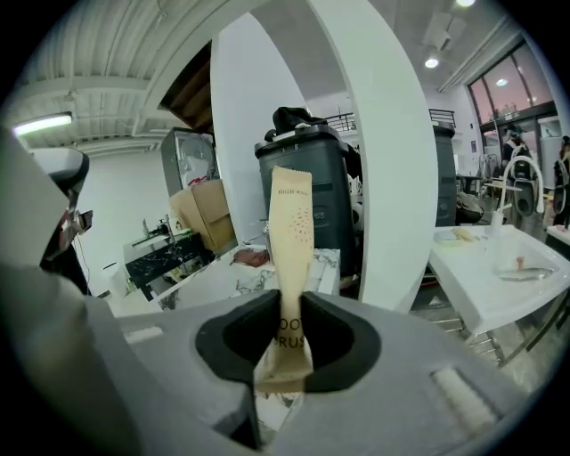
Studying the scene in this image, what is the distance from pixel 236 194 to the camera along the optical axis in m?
0.873

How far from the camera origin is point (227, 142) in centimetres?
78.1

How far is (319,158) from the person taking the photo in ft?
2.203

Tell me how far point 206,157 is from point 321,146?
1539 mm

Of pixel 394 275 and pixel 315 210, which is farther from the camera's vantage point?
pixel 315 210

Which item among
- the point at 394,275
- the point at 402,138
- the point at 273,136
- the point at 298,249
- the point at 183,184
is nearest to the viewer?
the point at 298,249

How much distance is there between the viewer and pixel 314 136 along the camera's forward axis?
63.8cm

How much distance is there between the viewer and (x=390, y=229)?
34.5cm

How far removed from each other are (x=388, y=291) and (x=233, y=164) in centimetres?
109.1

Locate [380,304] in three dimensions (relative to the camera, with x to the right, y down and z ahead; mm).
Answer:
(365, 318, 426)

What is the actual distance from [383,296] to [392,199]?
0.363m

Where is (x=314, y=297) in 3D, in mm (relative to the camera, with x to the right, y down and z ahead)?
(20, 55, 94)

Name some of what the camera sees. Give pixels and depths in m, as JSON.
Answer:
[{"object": "tan paper toiletry packet", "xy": [291, 222], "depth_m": 0.118}]

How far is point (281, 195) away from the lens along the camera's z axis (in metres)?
0.125

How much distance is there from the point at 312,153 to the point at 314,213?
1.087ft

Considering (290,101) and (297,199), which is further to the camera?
(290,101)

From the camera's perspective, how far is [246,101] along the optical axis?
2.969 feet

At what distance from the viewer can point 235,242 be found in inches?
40.65
